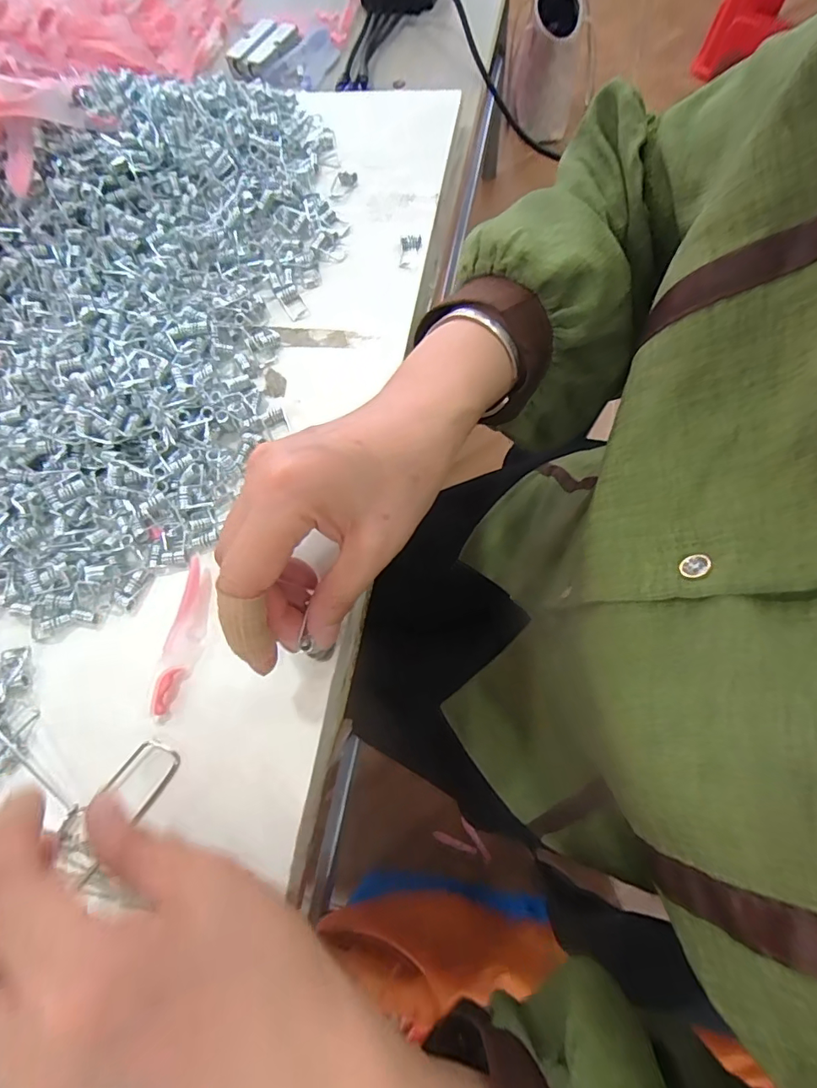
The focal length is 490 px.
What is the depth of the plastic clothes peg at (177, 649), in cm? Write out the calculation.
Edges: (207, 567), (159, 721)
Real size ≈ 8.2 cm
Size in the image = √((207 - 159)² + (721 - 567)²) = 161 px
Depth = focal length · real size / size in the image = 490 · 8.2 / 161 = 25.0 cm
